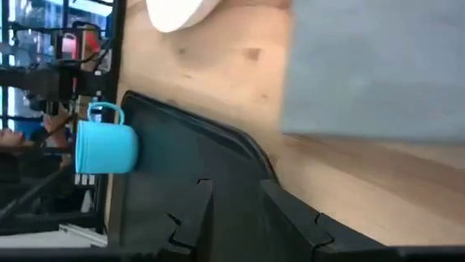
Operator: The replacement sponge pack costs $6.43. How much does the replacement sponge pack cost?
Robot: The replacement sponge pack costs $6.43.
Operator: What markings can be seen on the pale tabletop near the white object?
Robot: The tabletop has a few darker brown spots that look like wood knots.
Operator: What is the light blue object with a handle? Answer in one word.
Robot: Mug
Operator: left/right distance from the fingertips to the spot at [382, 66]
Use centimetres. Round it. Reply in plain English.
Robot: Approximately 6 centimeters to the right.
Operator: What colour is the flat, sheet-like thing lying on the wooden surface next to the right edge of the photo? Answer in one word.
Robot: Grey
